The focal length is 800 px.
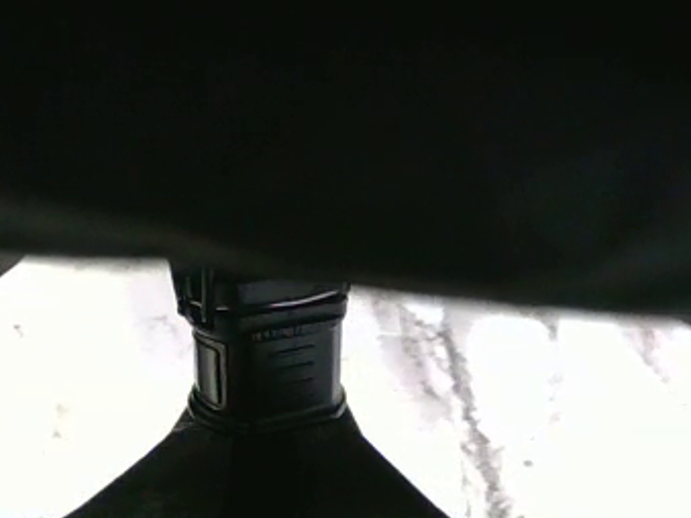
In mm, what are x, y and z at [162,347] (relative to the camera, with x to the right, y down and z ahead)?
(-85, 41, 364)

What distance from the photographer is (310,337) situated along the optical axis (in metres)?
0.106

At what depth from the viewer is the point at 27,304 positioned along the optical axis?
1.172 feet

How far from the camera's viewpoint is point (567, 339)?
1.260 feet

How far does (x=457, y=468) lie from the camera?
381 millimetres

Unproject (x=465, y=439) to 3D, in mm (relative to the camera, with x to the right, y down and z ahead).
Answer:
(57, 86, 381)

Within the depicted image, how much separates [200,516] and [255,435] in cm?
2.4

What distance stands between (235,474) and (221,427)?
13 millimetres

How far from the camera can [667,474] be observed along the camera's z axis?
39.2cm

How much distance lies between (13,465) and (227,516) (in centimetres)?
32.1

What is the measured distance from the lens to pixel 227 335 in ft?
0.336

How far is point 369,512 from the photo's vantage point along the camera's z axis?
8.0cm

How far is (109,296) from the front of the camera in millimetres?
361

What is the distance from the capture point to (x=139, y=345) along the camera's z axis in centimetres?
36.3

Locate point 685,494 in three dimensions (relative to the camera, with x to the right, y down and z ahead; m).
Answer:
(0.166, 0.115, 0.393)
